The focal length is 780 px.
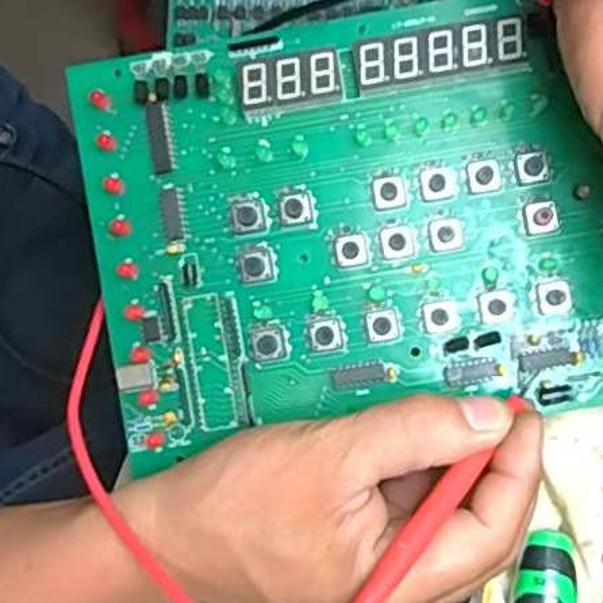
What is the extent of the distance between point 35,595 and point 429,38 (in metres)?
0.24

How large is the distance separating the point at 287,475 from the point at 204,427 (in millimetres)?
59

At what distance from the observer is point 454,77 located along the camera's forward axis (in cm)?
28.5

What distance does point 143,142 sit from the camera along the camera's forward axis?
304mm

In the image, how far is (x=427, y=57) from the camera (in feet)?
0.94

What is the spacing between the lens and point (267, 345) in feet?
0.97

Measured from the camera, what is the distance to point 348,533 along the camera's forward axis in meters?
0.24

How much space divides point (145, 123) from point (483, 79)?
0.13m

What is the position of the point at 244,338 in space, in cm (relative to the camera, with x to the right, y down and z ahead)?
(-2.1, 1.4, 29.8)

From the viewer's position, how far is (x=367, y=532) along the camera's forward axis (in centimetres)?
24.3

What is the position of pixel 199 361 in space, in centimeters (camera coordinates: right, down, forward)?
(-3.8, 2.3, 30.0)

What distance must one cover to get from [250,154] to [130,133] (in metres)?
0.05

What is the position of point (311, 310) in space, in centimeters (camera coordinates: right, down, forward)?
(0.4, 0.3, 29.6)

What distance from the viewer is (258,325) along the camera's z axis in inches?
11.70

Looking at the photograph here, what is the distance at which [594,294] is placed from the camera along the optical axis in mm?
285

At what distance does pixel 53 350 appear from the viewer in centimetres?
46.9

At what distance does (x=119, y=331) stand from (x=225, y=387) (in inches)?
1.78
